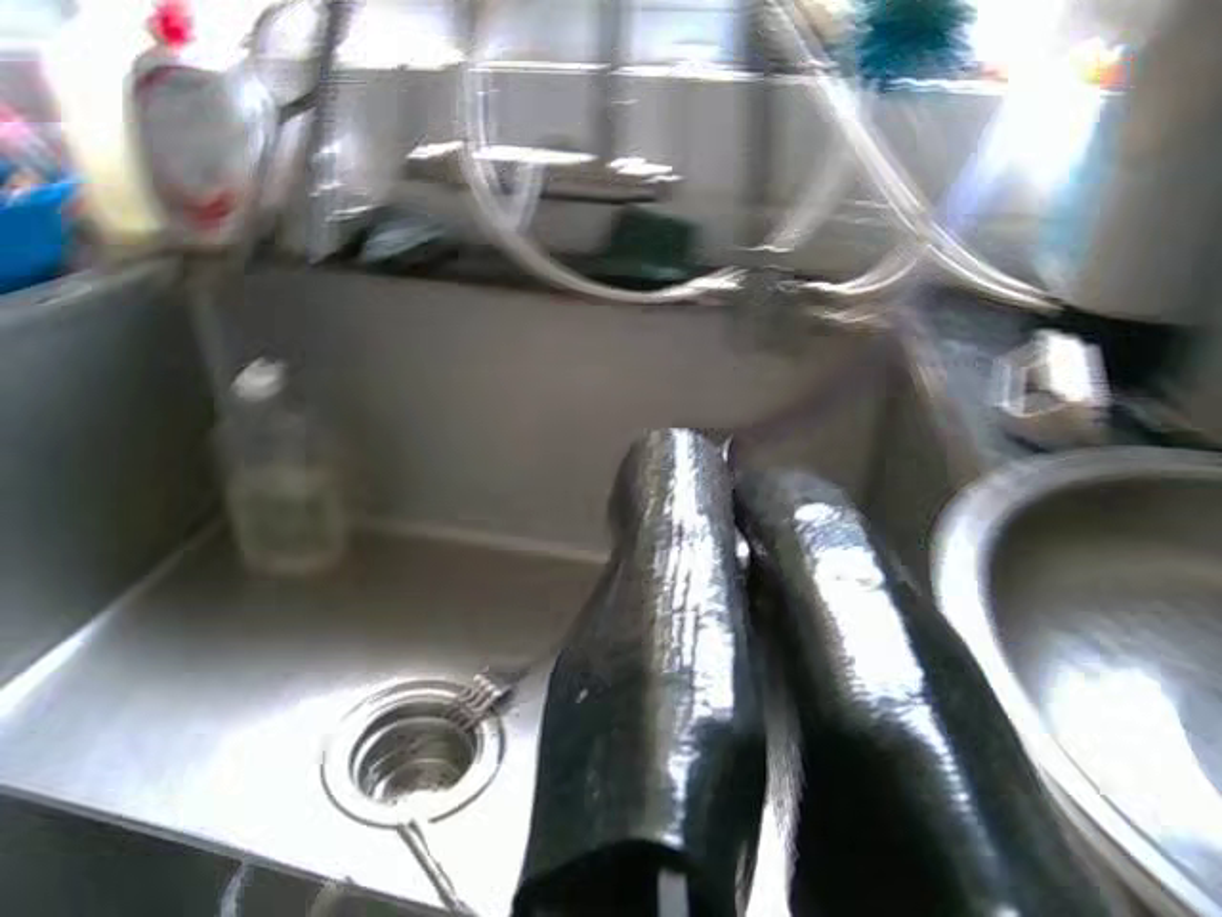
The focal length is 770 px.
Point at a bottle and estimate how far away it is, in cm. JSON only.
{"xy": [281, 482], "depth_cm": 56.6}
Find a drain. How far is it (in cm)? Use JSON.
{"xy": [409, 749], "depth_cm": 48.2}
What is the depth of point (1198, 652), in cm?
18.8
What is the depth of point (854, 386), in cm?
49.8
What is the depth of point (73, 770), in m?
0.44
